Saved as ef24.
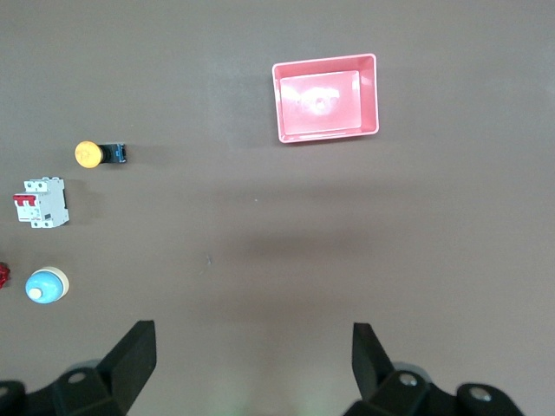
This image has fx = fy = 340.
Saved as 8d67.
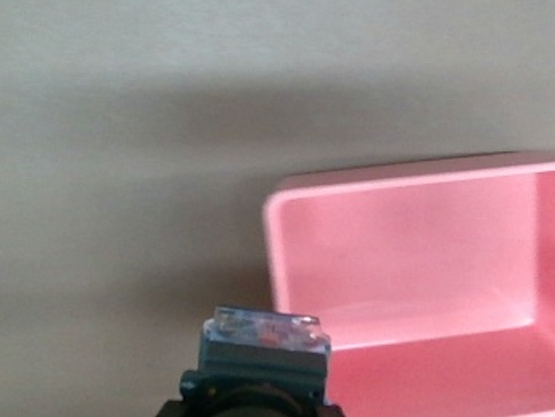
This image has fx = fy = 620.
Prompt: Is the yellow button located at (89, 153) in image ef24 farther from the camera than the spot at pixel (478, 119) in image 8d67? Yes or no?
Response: yes

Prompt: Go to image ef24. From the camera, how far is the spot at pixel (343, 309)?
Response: 62.3 cm

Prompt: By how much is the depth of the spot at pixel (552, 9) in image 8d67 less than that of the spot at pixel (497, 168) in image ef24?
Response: 27.0 cm

